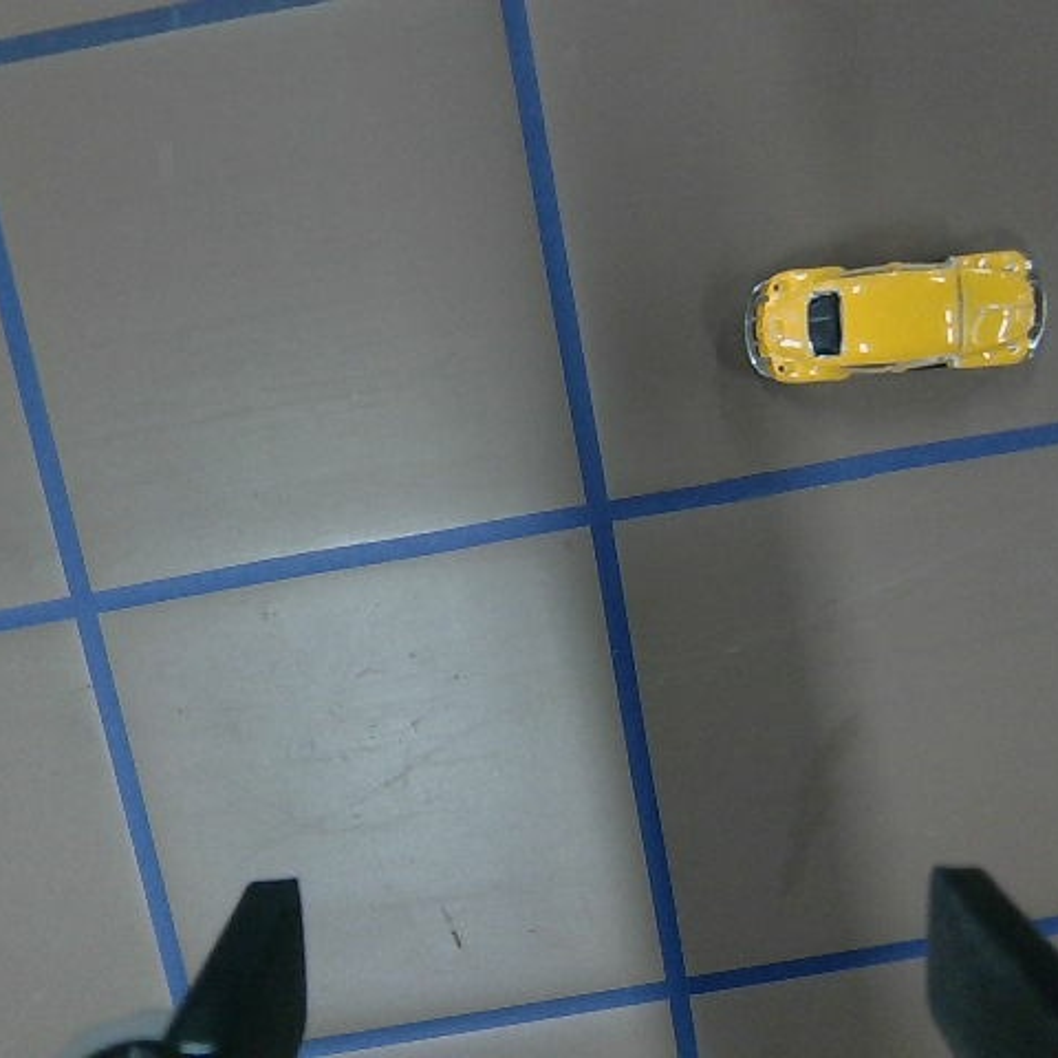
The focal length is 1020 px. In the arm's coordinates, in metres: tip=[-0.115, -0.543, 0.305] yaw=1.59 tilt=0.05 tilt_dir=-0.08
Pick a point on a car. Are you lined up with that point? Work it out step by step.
Car: at (970, 309)
Going straight down, the gripper lands at: (558, 555)
Offset right in the picture ~ 0.171 m
Offset up in the picture ~ 0.108 m
Picture right, in the arm's axes = (cos(yaw), sin(yaw)) = (cos(1.59), sin(1.59)) = (-0.019, 1.000)
Picture up, in the arm's axes = (-sin(yaw), cos(yaw)) = (-1.000, -0.019)
Move = offset right * picture right + offset up * picture up = 0.171 * (-0.019, 1.000) + 0.108 * (-1.000, -0.019) = (-0.111, 0.169) m
New position = tip + move = (-0.115, -0.543) + (-0.111, 0.169) = (-0.226, -0.374) m
Distance to move = sqrt((-0.111)**2 + 0.169**2) = 0.202 m
Lined up (within 0.02 m)? 0.202 >= 0.02, so no
